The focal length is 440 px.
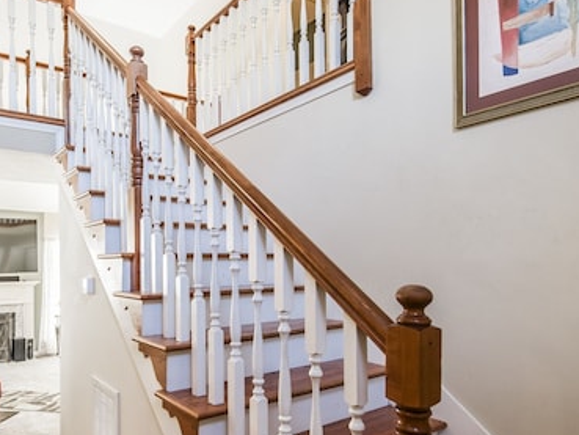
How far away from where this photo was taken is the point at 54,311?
729 cm

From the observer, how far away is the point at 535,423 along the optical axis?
166 cm

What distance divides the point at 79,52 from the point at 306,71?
60.6 inches

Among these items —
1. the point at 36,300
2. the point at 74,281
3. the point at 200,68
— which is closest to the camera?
the point at 74,281

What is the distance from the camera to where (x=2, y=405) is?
14.6 feet

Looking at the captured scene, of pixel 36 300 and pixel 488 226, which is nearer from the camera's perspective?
pixel 488 226

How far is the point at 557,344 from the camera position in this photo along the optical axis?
164 cm

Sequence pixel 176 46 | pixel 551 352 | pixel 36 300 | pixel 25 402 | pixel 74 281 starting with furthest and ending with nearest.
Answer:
pixel 36 300, pixel 176 46, pixel 25 402, pixel 74 281, pixel 551 352

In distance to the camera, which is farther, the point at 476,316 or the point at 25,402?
the point at 25,402

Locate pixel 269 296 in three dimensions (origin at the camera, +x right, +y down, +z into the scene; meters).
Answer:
(-0.11, 0.40, 2.19)

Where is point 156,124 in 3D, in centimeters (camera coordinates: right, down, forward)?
(-58, -39, 189)

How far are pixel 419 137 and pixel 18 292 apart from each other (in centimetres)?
727

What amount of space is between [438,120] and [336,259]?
31.7 inches

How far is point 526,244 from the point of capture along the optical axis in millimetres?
1752

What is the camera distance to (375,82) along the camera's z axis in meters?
2.27

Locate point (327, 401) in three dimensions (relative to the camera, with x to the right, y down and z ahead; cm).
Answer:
(14, 73, 170)

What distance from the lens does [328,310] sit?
7.85 feet

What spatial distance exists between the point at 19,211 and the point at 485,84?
752cm

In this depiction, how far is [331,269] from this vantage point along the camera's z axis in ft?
3.58

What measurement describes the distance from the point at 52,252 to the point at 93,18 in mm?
4051

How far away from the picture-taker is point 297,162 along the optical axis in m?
2.67

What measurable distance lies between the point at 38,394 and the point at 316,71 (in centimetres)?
497
